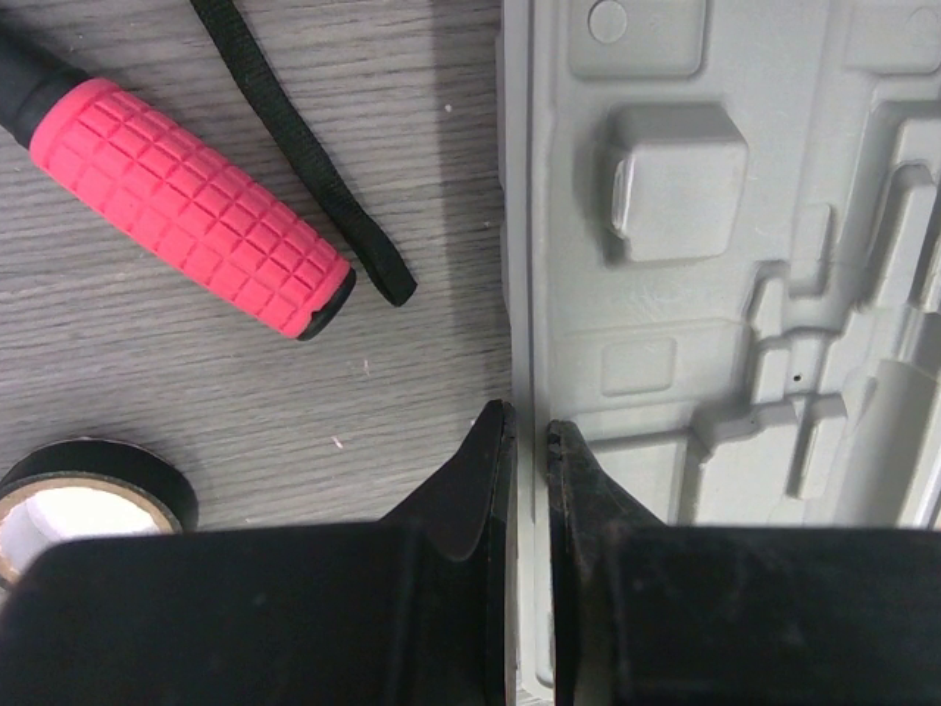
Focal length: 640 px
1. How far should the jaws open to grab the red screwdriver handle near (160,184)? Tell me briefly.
About 21 millimeters, judging by the image.
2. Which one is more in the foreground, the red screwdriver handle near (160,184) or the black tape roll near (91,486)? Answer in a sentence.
I'd say the red screwdriver handle.
